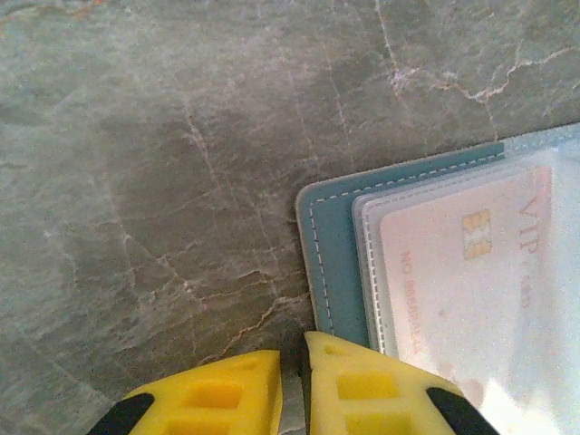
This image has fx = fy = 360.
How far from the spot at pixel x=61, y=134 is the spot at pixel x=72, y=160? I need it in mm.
5
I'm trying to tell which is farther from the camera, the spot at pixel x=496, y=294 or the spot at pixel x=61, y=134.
spot at pixel x=496, y=294
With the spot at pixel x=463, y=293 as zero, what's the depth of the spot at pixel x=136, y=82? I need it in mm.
-21
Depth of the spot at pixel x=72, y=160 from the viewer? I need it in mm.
72
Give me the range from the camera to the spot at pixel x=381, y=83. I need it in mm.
86
